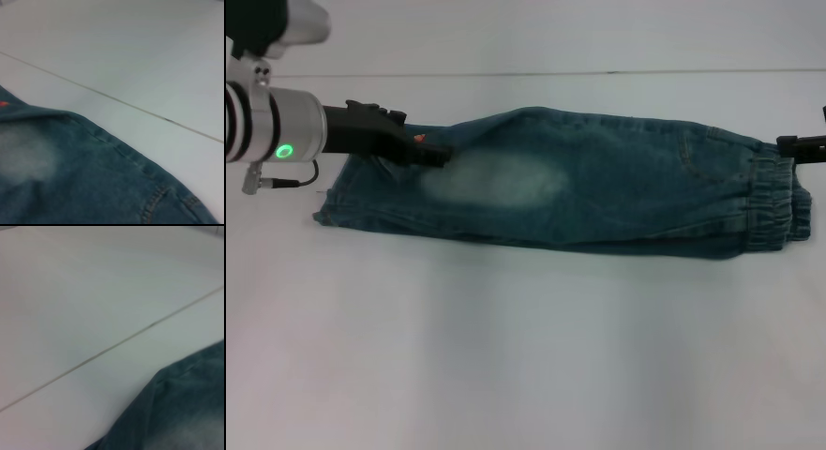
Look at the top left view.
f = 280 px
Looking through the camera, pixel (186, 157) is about 0.41 metres away.
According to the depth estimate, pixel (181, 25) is 0.76 metres from the camera.
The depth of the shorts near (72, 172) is 0.39 metres.
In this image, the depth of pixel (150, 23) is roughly 0.78 metres.
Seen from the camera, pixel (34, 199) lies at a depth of 0.36 metres.
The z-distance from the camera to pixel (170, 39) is 0.70 metres.
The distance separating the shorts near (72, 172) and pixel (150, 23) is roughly 0.53 metres.
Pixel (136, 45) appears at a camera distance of 0.69 metres.
